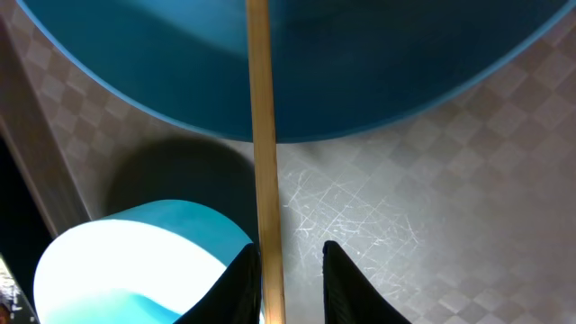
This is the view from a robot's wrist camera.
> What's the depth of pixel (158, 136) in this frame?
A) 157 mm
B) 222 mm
A) 157 mm
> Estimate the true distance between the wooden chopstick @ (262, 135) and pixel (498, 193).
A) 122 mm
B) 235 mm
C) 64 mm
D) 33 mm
A) 122 mm
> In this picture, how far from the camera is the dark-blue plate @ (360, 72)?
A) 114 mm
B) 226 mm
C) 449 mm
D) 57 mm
A) 114 mm
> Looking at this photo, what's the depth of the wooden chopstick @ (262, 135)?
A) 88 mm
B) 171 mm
A) 88 mm
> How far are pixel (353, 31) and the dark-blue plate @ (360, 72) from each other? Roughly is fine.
24 mm.
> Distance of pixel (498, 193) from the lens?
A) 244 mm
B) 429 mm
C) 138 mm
C) 138 mm
